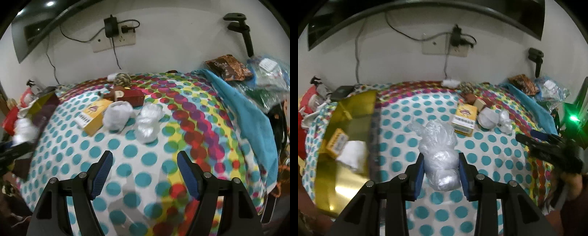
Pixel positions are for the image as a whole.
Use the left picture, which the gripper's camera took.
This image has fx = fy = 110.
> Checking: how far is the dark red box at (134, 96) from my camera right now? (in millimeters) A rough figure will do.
228 mm
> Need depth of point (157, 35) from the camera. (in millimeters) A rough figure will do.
269 mm
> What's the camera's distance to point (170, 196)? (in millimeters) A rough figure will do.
122 mm
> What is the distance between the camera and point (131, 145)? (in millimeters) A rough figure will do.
184 mm
